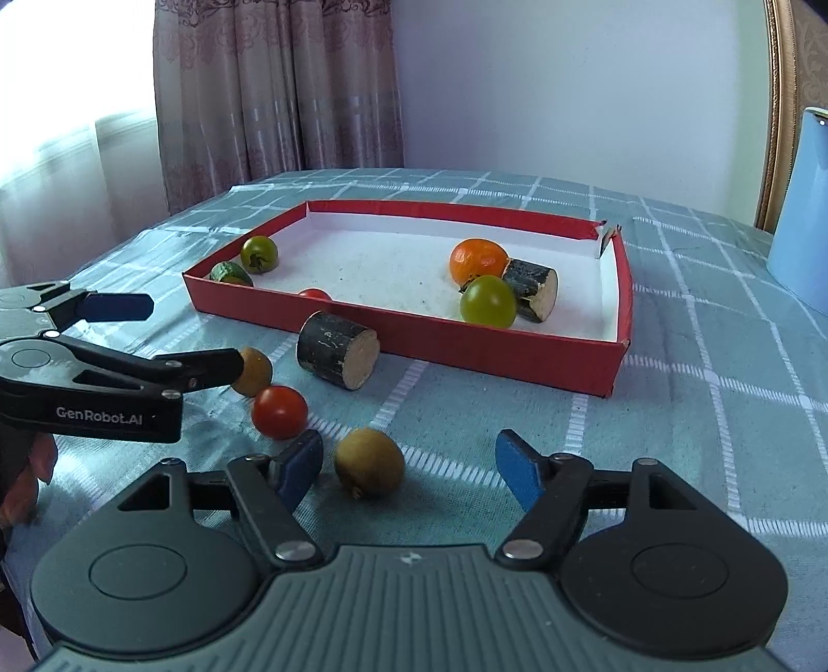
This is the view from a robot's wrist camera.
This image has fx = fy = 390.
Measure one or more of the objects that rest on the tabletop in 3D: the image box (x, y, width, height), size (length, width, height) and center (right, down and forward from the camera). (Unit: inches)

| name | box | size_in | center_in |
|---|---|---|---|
| brown round fruit | [334, 427, 71, 72] | [1.0, 0.8, 1.0] | [-0.7, 2.1, 5.8] |

